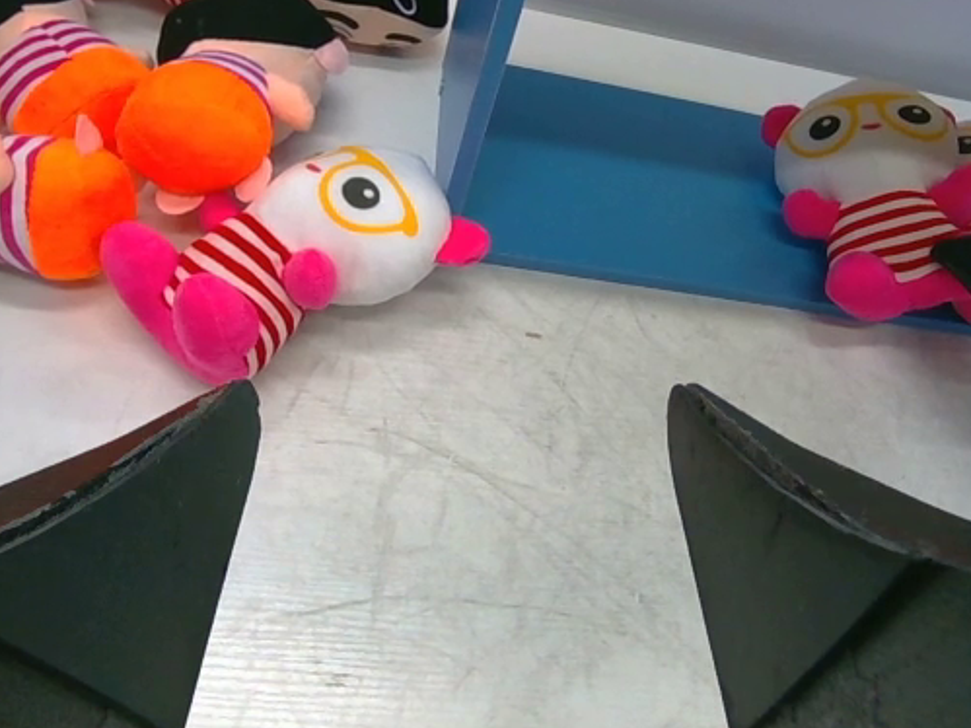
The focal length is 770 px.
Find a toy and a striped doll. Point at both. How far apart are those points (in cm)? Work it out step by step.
Toy: at (351, 224), depth ≈ 40.3 cm
Striped doll: at (870, 174), depth ≈ 54.1 cm
Offset across the image ≈ 34.8 cm
Depth offset = 54.1 - 40.3 = 13.8 cm
Total distance = √(offset across the image² + depth offset²) = √(34.8² + 13.8²) = 37.4 cm
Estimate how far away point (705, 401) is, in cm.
13.0
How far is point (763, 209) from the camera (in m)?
0.59
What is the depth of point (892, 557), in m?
0.07
